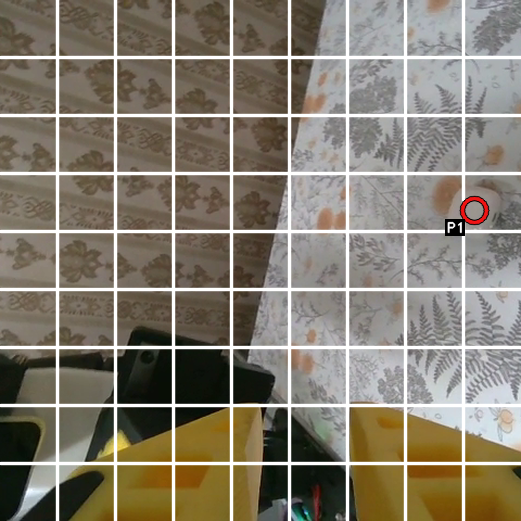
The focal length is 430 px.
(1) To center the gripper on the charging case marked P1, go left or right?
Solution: right
